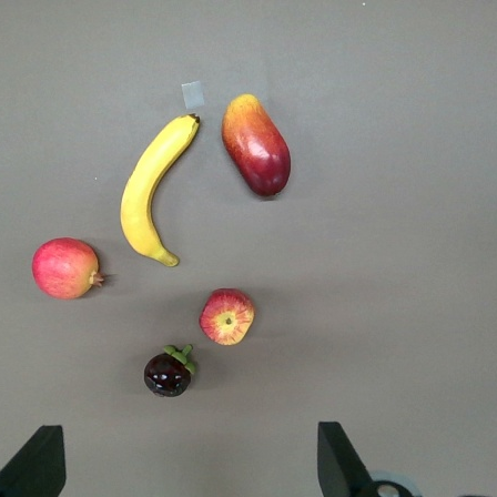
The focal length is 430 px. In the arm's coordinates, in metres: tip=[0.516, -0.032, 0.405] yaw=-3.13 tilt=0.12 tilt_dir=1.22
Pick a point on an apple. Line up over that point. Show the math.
Apple: pixel (227, 316)
Spot straight below the gripper: (226, 256)
Offset right in the image ≈ 0.003 m
Offset up in the image ≈ -0.065 m
Image right, in the arm's axes = (cos(yaw), sin(yaw)) = (cos(-3.13), sin(-3.13)) = (-1.000, -0.012)
Image up, in the arm's axes = (-sin(yaw), cos(yaw)) = (0.012, -1.000)
Move = offset right × image right + offset up × image up = 0.003 × (-1.000, -0.012) + (-0.065) × (0.012, -1.000) = (-0.004, 0.065) m
Goal = tip + move = (0.516, -0.032) + (-0.004, 0.065) = (0.512, 0.033) m
Distance to move = √((-0.004)² + 0.065²) = 0.065 m
Already lined up (within 0.02 m)? 0.065 ≥ 0.02, so no
